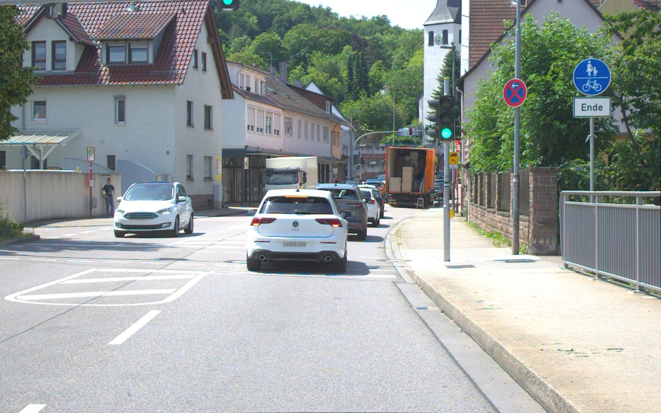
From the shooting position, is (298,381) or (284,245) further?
(284,245)

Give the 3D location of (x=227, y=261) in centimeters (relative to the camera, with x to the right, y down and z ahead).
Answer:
(-196, 114, 2299)

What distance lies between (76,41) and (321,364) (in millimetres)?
55454

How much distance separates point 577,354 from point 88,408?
13.8ft

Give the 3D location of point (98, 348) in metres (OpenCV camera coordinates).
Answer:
(-2.11, 1.33, 10.80)

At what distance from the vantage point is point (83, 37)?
62708 millimetres

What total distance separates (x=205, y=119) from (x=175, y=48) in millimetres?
4341

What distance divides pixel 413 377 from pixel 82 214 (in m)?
41.3

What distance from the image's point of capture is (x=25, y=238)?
28591 mm

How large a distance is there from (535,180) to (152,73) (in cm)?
3891

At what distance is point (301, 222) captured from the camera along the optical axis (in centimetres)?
1991

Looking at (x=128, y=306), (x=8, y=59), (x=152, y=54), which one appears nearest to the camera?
(x=128, y=306)

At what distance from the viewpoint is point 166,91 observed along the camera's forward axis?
204ft

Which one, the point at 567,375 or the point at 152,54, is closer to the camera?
the point at 567,375

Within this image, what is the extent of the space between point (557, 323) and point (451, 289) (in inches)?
173

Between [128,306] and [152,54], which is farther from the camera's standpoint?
[152,54]

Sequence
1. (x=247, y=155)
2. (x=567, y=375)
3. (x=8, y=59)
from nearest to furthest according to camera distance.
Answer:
(x=567, y=375), (x=8, y=59), (x=247, y=155)

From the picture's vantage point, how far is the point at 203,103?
65206 millimetres

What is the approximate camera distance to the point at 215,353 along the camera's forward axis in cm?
1077

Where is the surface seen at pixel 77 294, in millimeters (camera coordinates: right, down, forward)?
(-3329, 1217, 15676)

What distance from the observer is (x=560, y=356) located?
9.92 m

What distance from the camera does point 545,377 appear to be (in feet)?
28.8

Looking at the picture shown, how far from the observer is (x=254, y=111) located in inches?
2973
